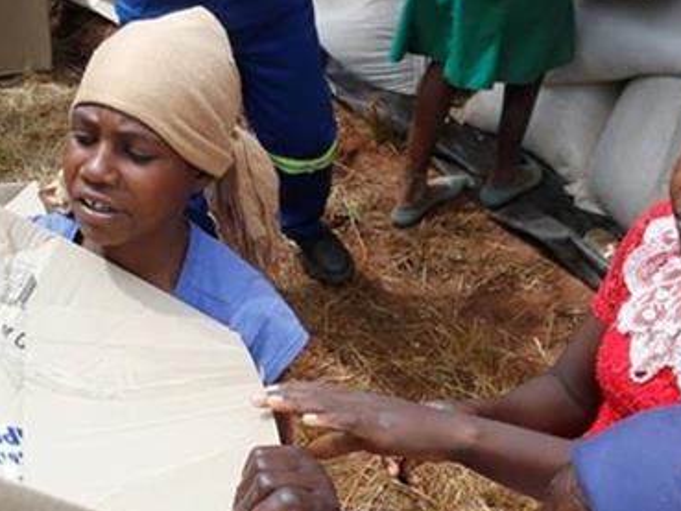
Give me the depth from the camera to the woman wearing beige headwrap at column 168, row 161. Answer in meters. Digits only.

2.21

